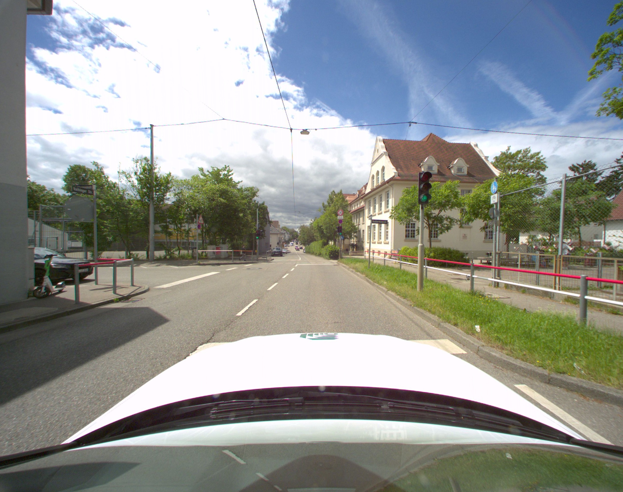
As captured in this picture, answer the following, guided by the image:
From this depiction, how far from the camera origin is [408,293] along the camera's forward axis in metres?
6.22

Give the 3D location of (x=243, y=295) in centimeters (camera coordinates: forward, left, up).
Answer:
(729, 226, -156)

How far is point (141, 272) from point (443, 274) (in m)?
16.7

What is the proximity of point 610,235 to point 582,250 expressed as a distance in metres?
0.84

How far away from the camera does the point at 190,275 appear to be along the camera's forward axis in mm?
12374

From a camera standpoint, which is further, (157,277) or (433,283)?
(157,277)

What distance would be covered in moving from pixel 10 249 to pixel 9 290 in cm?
101

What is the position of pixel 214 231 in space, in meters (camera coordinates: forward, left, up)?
(23.98, 10.41, 1.29)

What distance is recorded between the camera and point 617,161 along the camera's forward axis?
501 cm

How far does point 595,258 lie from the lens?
530 centimetres

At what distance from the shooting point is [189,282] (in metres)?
10.1

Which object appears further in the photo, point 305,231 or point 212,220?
point 305,231

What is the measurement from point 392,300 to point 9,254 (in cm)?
984

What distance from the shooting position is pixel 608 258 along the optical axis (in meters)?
5.08

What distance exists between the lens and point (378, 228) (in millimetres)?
32801

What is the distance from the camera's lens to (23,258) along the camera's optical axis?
6.12 meters

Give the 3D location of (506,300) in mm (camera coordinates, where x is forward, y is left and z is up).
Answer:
(6108, -4984, -1439)

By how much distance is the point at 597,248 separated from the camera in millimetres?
5367

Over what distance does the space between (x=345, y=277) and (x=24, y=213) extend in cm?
1050

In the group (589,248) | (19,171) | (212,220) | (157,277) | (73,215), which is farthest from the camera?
(212,220)

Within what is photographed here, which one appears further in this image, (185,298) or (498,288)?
(498,288)

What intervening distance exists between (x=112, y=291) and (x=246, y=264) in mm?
11659

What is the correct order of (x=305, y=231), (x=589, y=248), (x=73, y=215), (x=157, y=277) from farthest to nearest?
(x=305, y=231)
(x=157, y=277)
(x=73, y=215)
(x=589, y=248)
